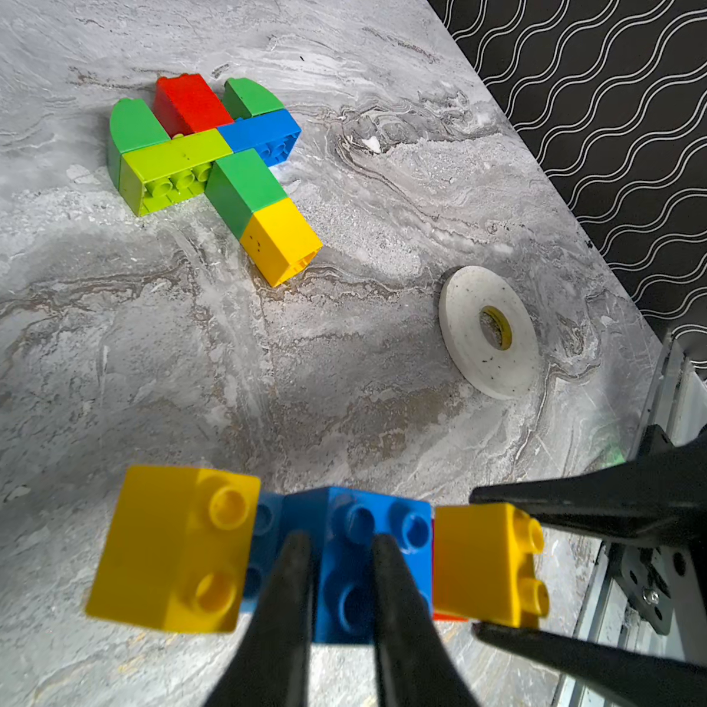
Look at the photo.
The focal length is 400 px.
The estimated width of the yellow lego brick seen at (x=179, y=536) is 3.5cm.
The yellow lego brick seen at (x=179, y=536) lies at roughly 9.1cm from the camera.
